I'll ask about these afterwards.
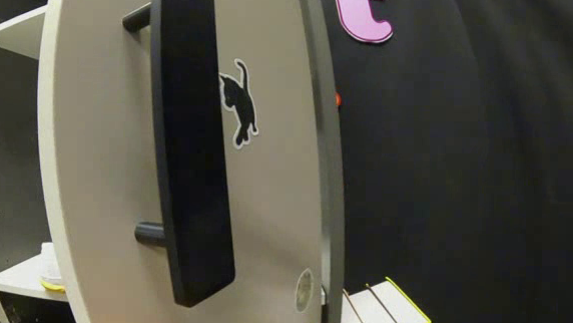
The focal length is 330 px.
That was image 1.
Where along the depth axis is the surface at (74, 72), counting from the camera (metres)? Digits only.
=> 0.094
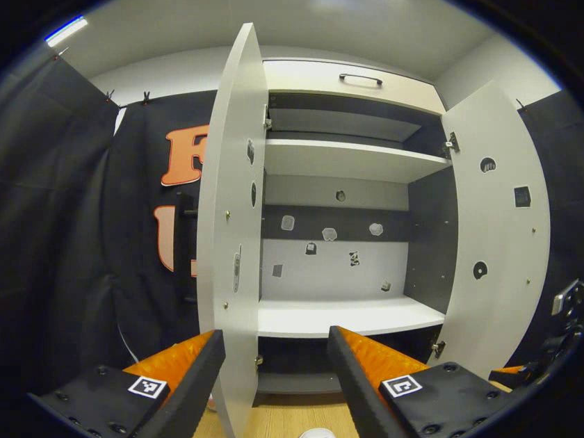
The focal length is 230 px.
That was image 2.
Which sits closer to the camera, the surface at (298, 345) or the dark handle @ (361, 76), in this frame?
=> dark handle @ (361, 76)
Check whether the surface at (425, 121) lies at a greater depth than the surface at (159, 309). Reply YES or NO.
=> NO
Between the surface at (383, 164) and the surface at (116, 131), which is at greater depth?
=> surface at (116, 131)
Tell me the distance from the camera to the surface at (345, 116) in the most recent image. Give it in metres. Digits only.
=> 0.620
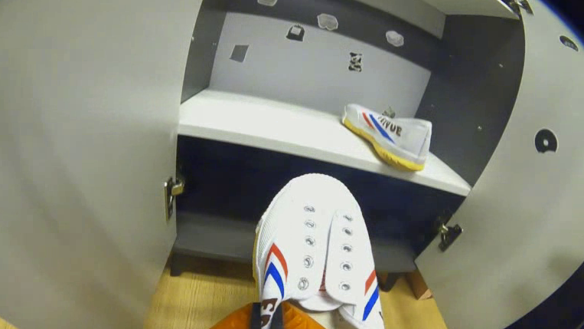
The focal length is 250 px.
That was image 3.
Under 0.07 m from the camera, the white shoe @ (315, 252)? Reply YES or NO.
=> NO
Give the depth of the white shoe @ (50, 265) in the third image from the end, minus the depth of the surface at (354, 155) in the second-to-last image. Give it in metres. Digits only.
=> -0.247
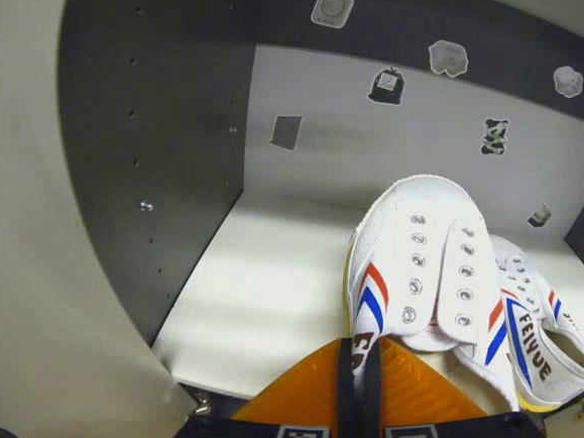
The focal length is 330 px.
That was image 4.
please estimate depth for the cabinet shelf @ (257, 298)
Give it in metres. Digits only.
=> 0.269
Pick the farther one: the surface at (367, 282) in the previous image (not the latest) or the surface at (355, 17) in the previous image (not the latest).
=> surface at (355, 17) in the previous image (not the latest)
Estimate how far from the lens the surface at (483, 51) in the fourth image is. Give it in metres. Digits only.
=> 0.262
